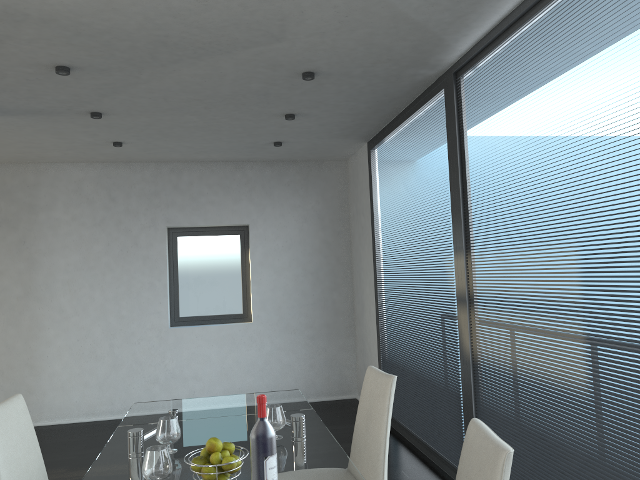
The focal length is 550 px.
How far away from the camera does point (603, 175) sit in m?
2.23

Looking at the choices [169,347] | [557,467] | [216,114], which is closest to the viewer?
[557,467]

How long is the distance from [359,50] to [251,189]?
3182mm

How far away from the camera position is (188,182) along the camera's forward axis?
608cm

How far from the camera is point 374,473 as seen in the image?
7.60 ft

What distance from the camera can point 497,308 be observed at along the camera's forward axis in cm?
312

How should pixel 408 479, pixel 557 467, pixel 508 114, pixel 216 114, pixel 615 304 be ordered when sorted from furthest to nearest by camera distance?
pixel 216 114, pixel 408 479, pixel 508 114, pixel 557 467, pixel 615 304

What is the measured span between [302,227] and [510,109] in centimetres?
361

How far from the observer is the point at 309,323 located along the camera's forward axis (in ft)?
20.4

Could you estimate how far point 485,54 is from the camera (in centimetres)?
315

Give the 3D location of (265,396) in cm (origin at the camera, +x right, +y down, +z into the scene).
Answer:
(-16, 46, 163)

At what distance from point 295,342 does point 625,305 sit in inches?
174

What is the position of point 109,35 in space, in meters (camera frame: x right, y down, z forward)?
(-1.10, -1.07, 2.89)

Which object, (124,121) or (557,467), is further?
(124,121)

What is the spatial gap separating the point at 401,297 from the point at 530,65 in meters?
2.38

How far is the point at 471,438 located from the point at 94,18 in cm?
251

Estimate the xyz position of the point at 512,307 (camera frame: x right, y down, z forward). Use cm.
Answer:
(103, 36, 295)

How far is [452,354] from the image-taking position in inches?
146

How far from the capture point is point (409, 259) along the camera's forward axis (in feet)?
14.7

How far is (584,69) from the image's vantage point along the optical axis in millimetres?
2322

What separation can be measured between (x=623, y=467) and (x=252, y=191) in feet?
15.5

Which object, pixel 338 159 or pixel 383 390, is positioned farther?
pixel 338 159

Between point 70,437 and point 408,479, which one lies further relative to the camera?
point 70,437
